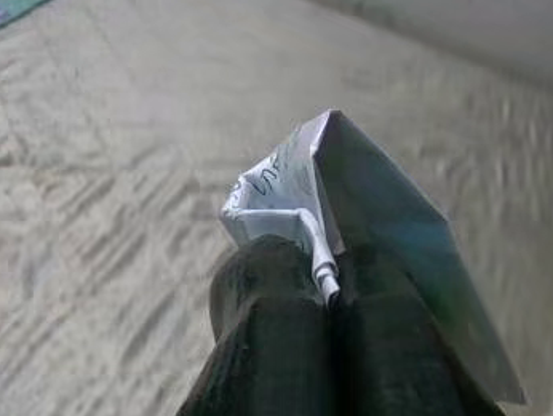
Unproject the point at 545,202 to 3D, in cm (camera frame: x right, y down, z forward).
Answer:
(40.6, -0.7, 98.6)

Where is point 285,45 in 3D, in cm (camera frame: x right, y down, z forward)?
(1.5, -28.8, 117.2)

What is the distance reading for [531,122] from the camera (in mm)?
1196

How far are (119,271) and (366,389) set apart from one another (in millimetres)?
602

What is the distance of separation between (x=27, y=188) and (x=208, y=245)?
206 millimetres

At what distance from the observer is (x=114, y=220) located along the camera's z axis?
0.696 m

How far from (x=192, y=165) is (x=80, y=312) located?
0.917 ft

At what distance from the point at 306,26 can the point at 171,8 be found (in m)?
0.262

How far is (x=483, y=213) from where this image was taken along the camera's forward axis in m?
0.915

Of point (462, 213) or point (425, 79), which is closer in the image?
point (462, 213)

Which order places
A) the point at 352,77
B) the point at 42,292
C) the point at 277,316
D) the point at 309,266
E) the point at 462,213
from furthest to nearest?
the point at 352,77, the point at 462,213, the point at 42,292, the point at 309,266, the point at 277,316

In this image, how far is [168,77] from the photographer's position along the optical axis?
38.15 inches

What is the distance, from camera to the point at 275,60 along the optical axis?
111.5 centimetres

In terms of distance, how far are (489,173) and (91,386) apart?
70.8cm

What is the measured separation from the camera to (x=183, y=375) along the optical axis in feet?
1.851

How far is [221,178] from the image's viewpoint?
2.649ft

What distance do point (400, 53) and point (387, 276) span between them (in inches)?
49.44

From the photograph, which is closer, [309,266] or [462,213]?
[309,266]

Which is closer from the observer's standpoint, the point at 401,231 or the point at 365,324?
the point at 365,324

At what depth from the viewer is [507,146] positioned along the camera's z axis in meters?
1.097

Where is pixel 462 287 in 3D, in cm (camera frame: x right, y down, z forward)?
(3.5, 1.5, 12.3)

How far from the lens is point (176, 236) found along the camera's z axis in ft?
2.310

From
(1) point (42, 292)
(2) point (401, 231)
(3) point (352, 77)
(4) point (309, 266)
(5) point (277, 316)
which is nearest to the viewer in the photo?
(5) point (277, 316)
